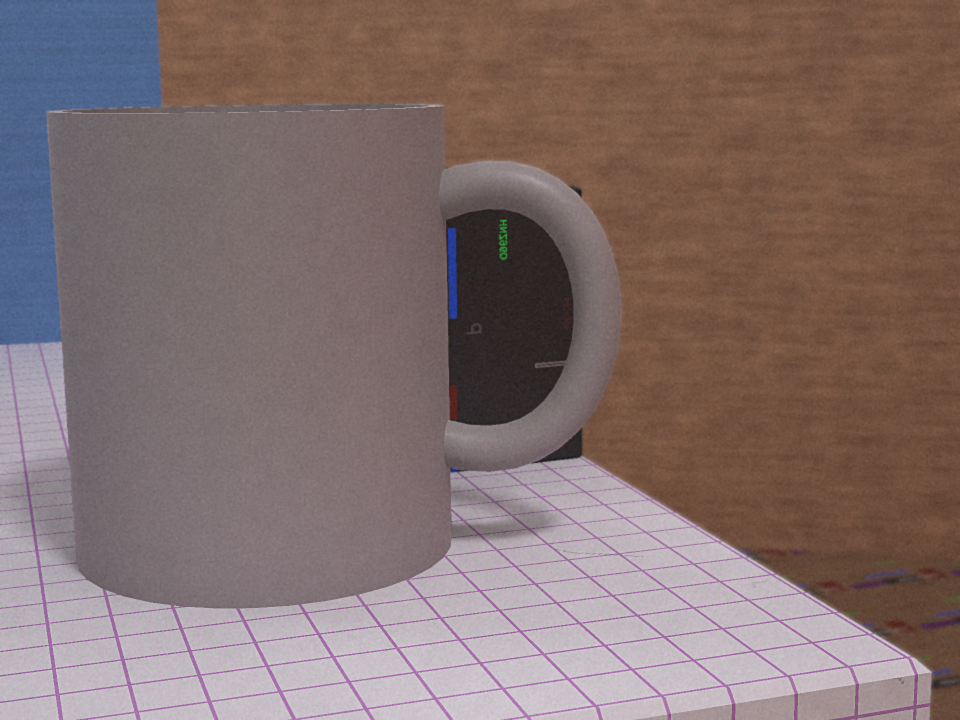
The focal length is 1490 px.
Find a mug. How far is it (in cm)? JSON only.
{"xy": [284, 344], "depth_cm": 28.0}
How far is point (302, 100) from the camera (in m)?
3.233
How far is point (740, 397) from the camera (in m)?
3.147
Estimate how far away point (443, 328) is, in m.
0.311
